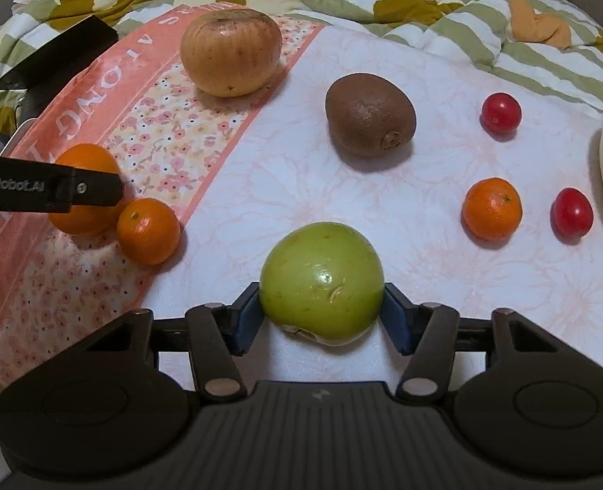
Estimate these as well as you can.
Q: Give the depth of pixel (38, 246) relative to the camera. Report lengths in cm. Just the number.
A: 19.2
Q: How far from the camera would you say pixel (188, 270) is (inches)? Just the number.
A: 7.2
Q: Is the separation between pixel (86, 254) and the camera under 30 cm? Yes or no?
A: Yes.
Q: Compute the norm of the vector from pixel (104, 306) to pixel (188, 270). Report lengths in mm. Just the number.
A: 60
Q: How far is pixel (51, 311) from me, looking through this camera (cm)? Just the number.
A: 17.4
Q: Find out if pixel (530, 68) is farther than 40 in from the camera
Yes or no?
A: No.
